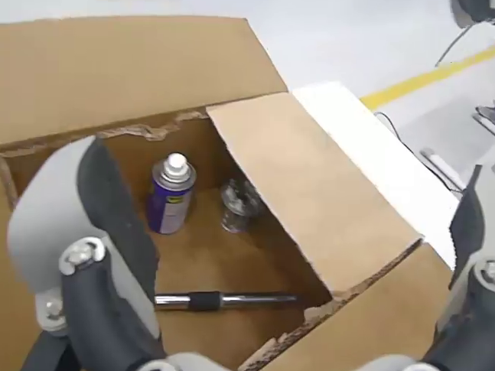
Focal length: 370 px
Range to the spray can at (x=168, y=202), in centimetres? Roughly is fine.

39 centimetres

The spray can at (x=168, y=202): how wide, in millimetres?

40 millimetres

